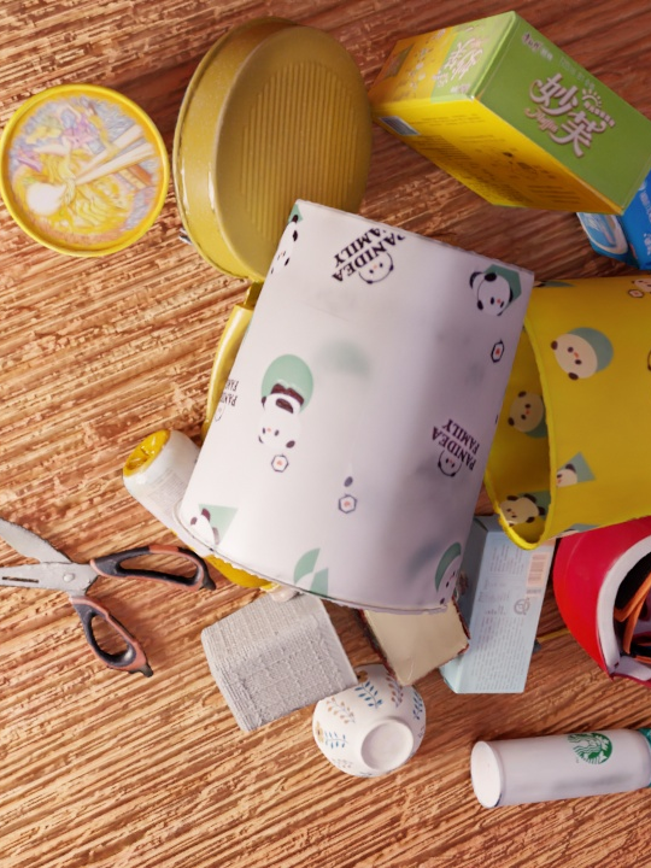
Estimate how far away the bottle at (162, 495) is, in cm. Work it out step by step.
Endpoints: (139, 443), (293, 596)
Actual size ≈ 18.9 cm
Size in pixels = √((293 − 139)² + (596 − 443)²) = 217 px
Focal length ≈ 1110 px
Depth = focal length × actual size / size in pixels = 1110 × 18.9 / 217 = 96.7 cm
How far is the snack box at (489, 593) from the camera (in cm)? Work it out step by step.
Endpoints: (495, 516), (458, 694)
Actual size ≈ 17.7 cm
Size in pixels = √((495 − 458)² + (694 − 516)²) = 182 px
Depth = focal length × actual size / size in pixels = 1110 × 17.7 / 182 = 108.0 cm
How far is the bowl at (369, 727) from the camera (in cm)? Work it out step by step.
Endpoints: (329, 761), (413, 687)
Actual size ≈ 10.9 cm
Size in pixels = √((413 − 329)² + (761 − 687)²) = 112 px
Depth = focal length × actual size / size in pixels = 1110 × 10.9 / 112 = 108.0 cm
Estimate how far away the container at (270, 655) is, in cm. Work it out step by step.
Endpoints: (215, 682), (334, 628)
Actual size ≈ 11.8 cm
Size in pixels = √((334 − 215)² + (682 − 628)²) = 131 px
Depth = focal length × actual size / size in pixels = 1110 × 11.8 / 131 = 100.0 cm
